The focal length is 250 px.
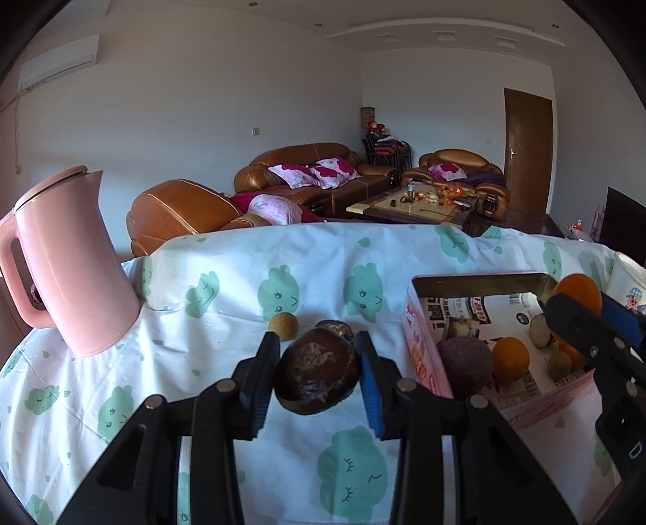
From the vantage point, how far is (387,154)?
11.586ft

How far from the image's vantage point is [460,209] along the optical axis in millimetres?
1589

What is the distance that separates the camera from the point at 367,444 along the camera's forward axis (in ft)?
0.442

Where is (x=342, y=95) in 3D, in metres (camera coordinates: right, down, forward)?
(0.441, -3.005, 3.309)

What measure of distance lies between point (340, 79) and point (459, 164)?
2.377 m

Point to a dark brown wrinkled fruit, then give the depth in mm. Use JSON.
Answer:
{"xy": [317, 374], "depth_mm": 92}

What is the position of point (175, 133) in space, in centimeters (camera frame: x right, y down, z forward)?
(-129.8, -132.7, 173.9)

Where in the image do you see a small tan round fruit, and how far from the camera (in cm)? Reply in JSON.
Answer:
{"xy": [284, 324], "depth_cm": 22.1}

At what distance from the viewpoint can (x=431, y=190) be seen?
1.953 m

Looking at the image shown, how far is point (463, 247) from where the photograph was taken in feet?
0.829

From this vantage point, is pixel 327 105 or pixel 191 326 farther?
pixel 327 105

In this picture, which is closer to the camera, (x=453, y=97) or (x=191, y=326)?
(x=191, y=326)

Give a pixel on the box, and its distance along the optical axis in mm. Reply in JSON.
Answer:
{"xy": [420, 343], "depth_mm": 172}

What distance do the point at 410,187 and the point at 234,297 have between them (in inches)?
71.95

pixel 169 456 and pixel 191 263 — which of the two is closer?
pixel 169 456

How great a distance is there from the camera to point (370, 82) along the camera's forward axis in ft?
11.406

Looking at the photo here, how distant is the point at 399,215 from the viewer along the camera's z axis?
1468 mm

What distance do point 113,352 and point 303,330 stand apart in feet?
0.762

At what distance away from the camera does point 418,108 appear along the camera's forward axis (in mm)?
3260

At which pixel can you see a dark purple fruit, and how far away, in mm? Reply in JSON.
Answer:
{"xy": [464, 360], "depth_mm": 132}

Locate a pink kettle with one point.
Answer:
(69,267)

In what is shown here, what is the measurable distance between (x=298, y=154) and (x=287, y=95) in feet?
2.970
